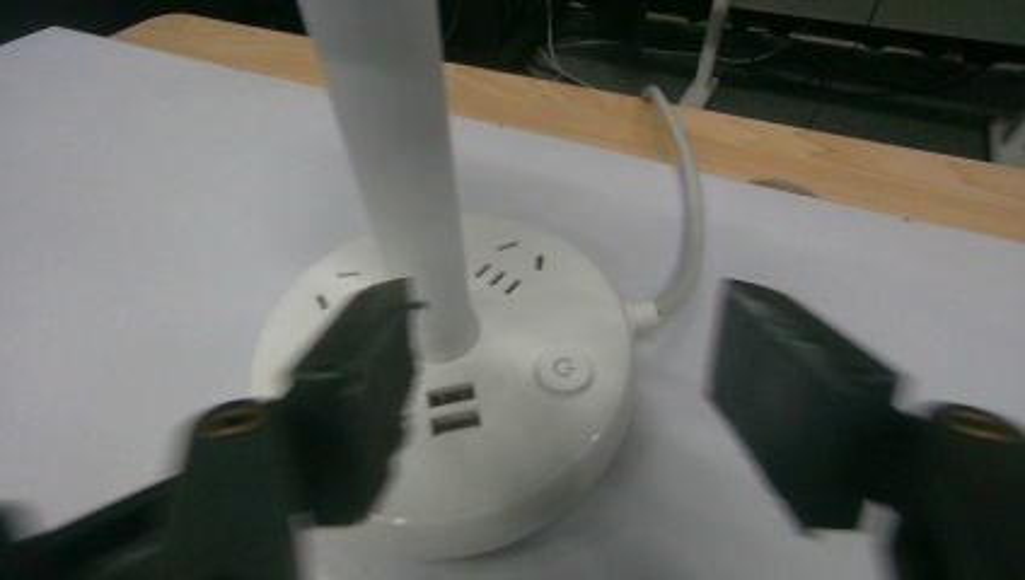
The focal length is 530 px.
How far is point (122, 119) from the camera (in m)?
0.32
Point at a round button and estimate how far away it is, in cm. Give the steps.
Position in the image: (564, 363)
Edge pixels: (537, 368), (591, 368)
Size in the image = 591 - 537 = 54 px
True size ≈ 1.5 cm
Distance = focal length · true size / size in the image = 530 · 1.5 / 54 = 14.7 cm
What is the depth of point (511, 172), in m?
0.27
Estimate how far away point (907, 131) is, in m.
1.55
